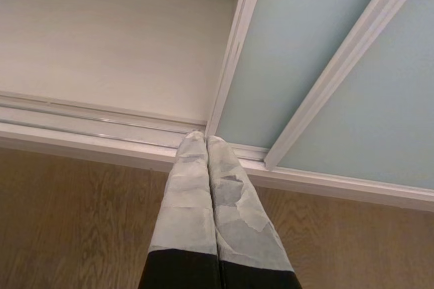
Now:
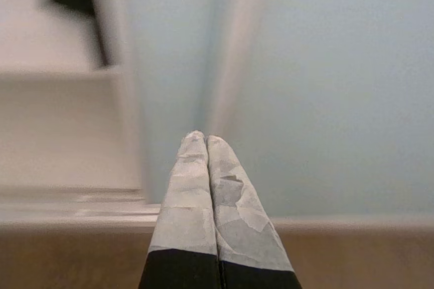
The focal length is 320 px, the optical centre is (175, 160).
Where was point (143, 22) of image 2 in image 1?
out of view
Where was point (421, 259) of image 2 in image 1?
out of view
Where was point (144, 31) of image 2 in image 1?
out of view
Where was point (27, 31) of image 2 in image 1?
out of view
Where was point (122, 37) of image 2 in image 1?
out of view
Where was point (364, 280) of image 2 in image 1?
out of view
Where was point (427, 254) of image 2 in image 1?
out of view
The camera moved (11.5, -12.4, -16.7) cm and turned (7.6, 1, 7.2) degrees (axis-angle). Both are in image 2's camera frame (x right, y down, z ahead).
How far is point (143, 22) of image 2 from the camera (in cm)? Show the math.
Same point in image 1: out of view, so can't triangulate
Depth ≈ 37.9 cm
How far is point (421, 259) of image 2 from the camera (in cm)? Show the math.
Same point in image 1: out of view, so can't triangulate
Depth ≈ 95.0 cm
